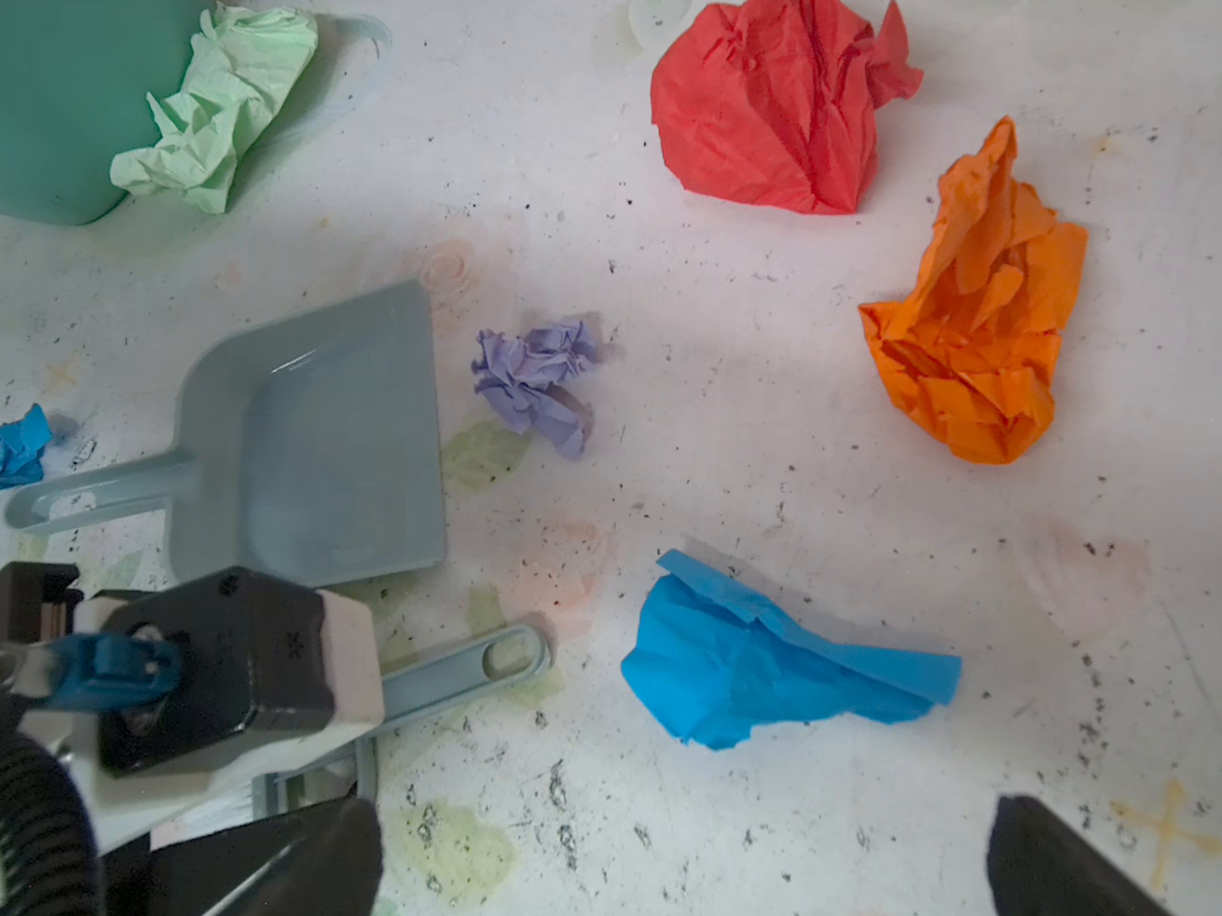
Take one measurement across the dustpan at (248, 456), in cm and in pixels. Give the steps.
Actual size ~ 19.1 cm
Edges: (6, 504), (436, 420)
Size in pixels = sqrt((436 - 6)**2 + (504 - 420)**2) = 438 px
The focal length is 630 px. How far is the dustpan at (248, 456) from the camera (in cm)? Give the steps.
Depth = focal length * actual size / size in pixels = 630 * 19.1 / 438 = 27.5 cm
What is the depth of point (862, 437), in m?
0.220
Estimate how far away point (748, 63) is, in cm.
21.9
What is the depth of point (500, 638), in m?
0.232
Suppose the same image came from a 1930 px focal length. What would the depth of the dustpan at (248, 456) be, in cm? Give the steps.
Depth = focal length * actual size / size in pixels = 1930 * 19.1 / 438 = 84.2 cm
